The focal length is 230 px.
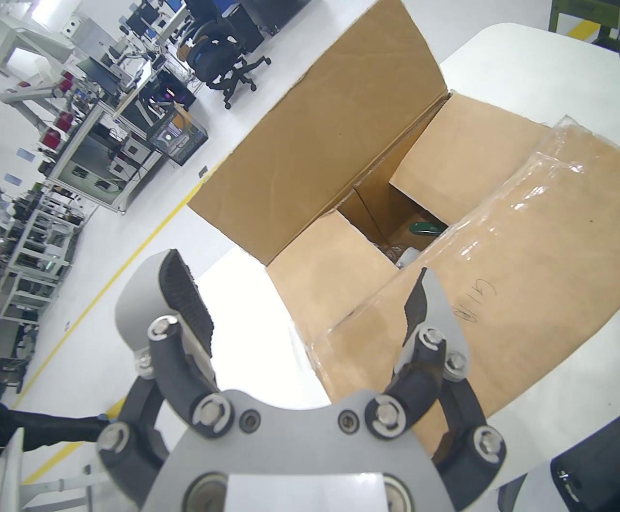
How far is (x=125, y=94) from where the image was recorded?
229.3 centimetres

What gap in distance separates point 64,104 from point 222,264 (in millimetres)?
4275

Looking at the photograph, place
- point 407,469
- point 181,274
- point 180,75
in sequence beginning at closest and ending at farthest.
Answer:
point 407,469 → point 181,274 → point 180,75

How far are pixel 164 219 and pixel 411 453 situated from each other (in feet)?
8.916

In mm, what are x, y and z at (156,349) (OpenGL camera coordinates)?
(-46, -29, -71)

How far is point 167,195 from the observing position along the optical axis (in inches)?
98.28

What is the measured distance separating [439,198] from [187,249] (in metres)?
1.977

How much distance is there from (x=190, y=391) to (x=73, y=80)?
3995mm

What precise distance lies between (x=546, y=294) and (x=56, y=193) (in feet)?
23.462

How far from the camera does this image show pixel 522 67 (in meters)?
0.376

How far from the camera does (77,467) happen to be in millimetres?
1666

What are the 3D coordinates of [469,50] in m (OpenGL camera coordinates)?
(0.356, 0.441, -0.446)

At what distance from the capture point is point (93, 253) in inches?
125.98

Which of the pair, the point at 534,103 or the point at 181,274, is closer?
the point at 181,274

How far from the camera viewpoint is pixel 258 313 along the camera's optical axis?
488 millimetres

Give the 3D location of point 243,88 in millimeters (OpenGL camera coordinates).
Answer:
(-655, 1896, -2508)

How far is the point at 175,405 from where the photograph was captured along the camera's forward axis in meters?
0.062

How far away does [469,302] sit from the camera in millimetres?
179

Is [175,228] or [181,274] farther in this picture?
[175,228]

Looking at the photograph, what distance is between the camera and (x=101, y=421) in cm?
154.5

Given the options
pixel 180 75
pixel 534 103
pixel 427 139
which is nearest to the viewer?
pixel 427 139

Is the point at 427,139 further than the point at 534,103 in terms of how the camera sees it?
No

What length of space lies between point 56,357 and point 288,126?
13.573ft
